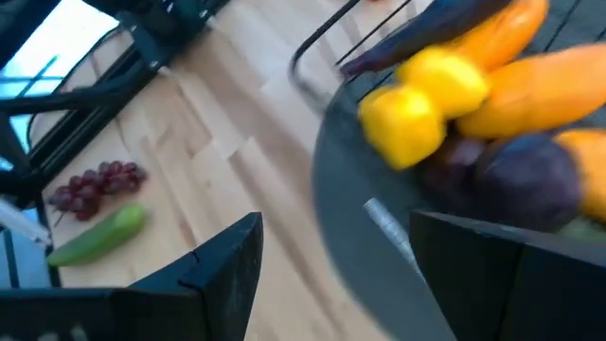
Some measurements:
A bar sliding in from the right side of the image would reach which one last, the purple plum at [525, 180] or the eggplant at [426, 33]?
The eggplant.
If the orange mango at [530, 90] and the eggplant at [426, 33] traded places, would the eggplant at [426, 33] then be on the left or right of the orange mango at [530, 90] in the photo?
Right.
